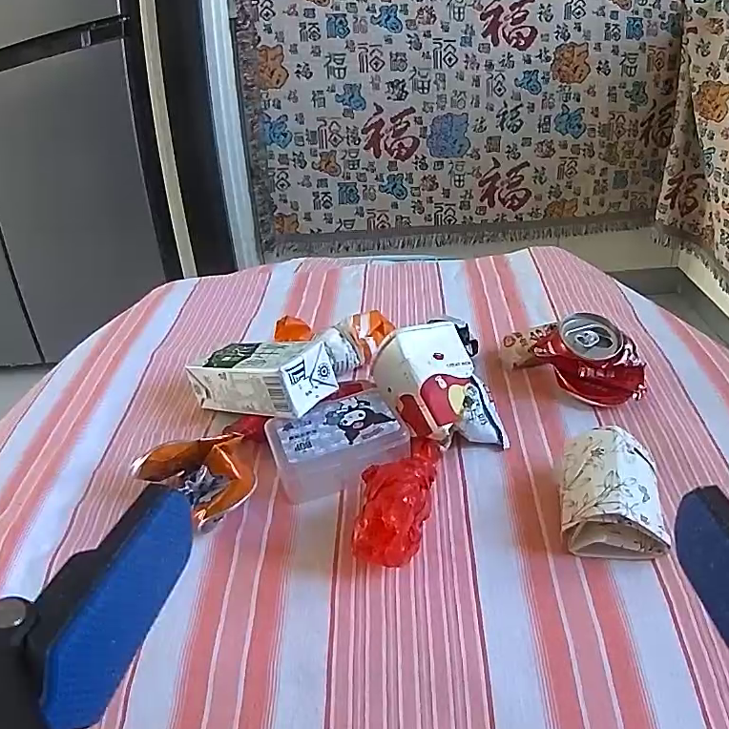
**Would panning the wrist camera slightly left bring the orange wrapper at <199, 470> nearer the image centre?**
Yes

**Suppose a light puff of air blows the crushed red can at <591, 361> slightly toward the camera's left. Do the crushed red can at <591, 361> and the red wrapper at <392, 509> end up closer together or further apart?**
Closer together

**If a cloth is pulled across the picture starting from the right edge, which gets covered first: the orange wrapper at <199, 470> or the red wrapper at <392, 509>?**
The red wrapper

